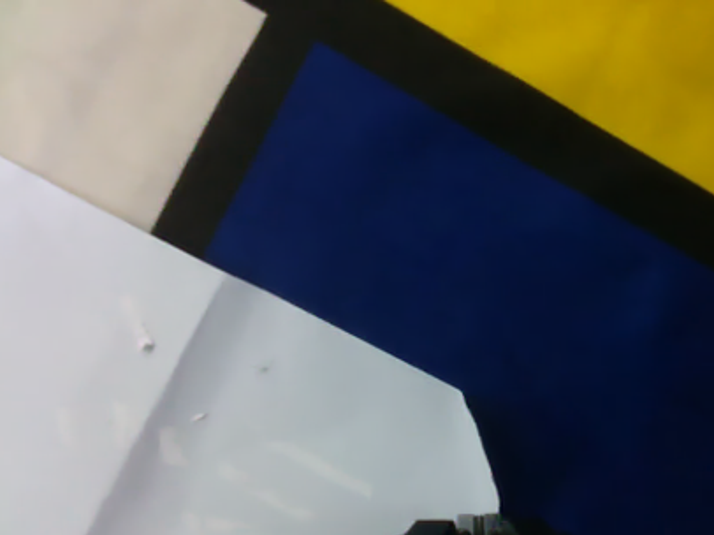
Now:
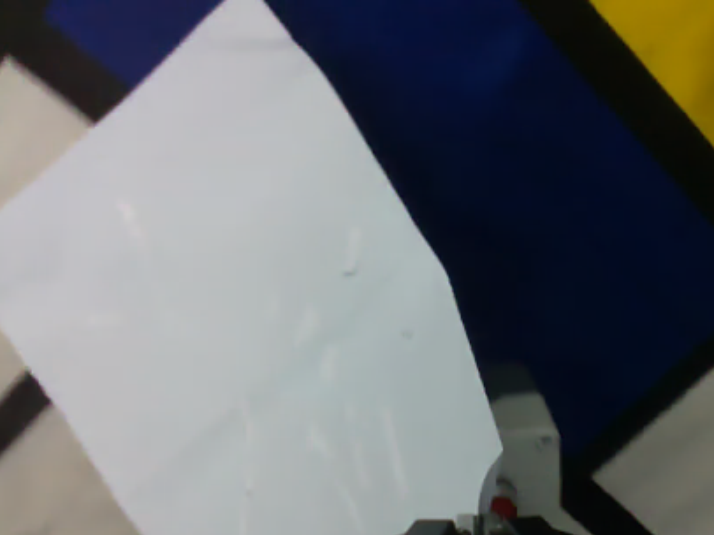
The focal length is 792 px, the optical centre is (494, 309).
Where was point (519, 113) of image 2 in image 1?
[688, 357]
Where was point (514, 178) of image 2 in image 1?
[704, 436]
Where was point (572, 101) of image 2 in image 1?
out of view
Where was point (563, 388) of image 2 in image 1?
out of view
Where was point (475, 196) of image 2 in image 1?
[663, 471]
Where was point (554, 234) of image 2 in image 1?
out of view
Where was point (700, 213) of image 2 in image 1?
out of view
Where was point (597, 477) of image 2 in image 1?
out of view
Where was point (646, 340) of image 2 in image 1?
out of view
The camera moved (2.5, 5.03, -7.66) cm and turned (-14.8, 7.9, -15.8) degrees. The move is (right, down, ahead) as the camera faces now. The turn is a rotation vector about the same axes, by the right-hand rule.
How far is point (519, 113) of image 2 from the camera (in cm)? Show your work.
Match in image 1: (688, 357)
Lens distortion: small
Corrected for the turn = (688, 357) rotated by (14.8, -7.9, 15.8) degrees = (586, 190)
Disparity in y = 190 - 113 = 77 px
Pixels from centre = 190 - 309 = -119 px
Depth = (focal length * move down - pixels from centre * move ahead) / disparity = (792 * 5.03 - (-119) * (-7.66)) / 77 = (3983.76 - 911.54) / 77 = 3072.22 / 77 = 39.9 cm
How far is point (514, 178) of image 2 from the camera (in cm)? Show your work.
Match in image 1: (704, 436)
Lens distortion: small
Corrected for the turn = (704, 436) rotated by (14.8, -7.9, 15.8) degrees = (576, 267)
Disparity in y = 267 - 178 = 89 px
Pixels from centre = 267 - 309 = -42 px
Depth = (focal length * move down - pixels from centre * move ahead) / disparity = (792 * 5.03 - (-42) * (-7.66)) / 89 = (3983.76 - 321.72) / 89 = 3662.04 / 89 = 41.1 cm
